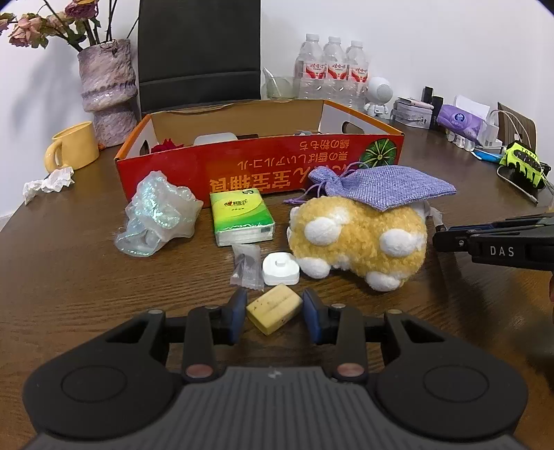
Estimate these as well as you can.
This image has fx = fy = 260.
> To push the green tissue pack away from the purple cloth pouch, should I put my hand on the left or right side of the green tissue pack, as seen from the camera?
right
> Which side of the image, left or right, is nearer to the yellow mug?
left
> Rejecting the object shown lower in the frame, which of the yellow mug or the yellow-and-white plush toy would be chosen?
the yellow mug
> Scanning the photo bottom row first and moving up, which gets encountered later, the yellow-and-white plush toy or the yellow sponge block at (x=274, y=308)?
the yellow-and-white plush toy
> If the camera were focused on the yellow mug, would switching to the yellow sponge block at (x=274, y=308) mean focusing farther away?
no
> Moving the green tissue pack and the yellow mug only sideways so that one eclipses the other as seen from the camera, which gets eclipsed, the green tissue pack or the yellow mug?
the yellow mug
